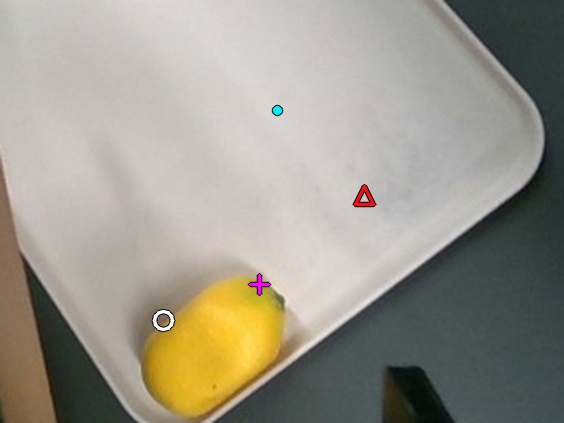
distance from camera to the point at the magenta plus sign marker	40.3 centimeters
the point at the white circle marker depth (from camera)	43.5 centimeters
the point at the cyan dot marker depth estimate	42.5 centimeters
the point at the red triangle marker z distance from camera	41.9 centimeters
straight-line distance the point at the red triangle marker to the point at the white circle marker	13.1 centimeters
